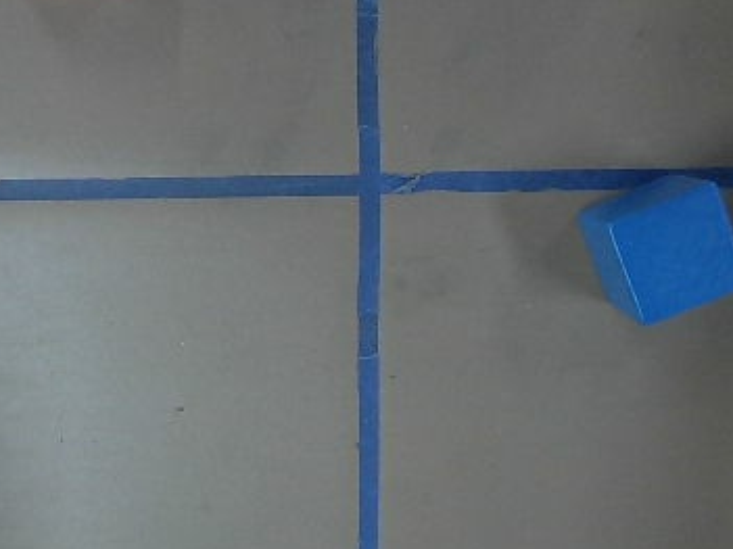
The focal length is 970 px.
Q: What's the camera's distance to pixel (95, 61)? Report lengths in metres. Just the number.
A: 0.439
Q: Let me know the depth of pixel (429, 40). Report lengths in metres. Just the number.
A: 0.446
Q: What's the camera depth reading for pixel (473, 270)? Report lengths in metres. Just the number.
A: 0.465
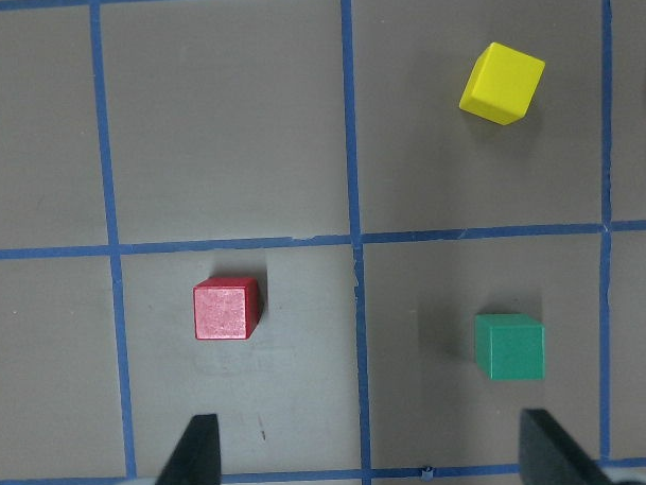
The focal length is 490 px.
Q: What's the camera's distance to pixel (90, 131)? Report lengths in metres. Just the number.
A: 0.476
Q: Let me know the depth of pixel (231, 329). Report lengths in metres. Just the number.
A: 0.436
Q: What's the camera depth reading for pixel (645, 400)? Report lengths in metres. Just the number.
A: 0.480
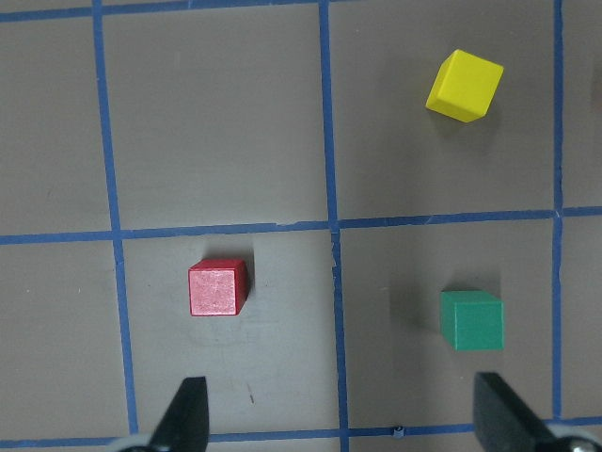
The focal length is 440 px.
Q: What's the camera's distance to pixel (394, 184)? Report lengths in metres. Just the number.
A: 0.465
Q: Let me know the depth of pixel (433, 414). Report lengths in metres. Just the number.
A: 0.490
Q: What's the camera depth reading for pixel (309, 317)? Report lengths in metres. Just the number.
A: 0.482
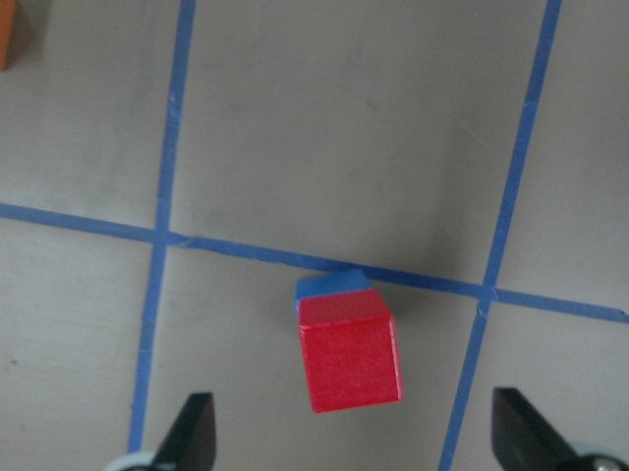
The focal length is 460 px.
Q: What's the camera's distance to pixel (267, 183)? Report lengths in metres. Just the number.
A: 0.311
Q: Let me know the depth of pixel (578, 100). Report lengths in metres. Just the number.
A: 0.308
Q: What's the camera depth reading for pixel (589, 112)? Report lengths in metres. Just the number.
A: 0.310
